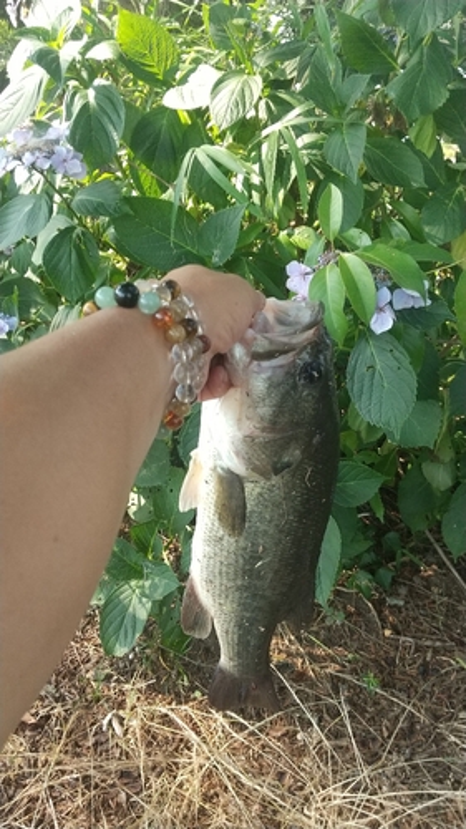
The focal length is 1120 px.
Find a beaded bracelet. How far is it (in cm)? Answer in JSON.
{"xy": [174, 335], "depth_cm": 60.2}
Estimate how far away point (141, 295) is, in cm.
60.0
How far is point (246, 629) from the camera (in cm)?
75.5
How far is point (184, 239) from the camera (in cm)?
73.2
